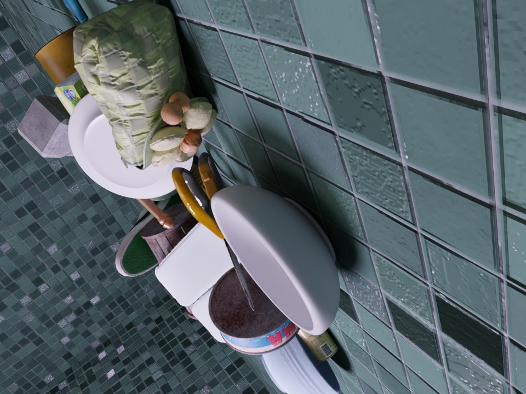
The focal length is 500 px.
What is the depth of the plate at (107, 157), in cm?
73.2
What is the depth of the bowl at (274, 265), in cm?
52.2
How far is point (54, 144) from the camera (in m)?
0.862
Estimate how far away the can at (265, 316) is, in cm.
70.5
